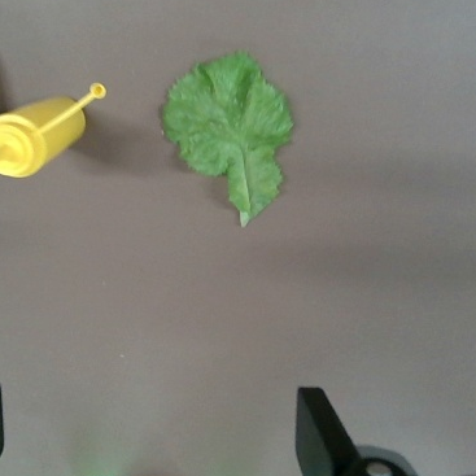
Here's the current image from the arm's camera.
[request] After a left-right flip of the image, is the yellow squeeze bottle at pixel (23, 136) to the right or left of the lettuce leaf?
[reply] right
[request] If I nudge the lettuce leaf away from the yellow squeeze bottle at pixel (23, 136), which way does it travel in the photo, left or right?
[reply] right
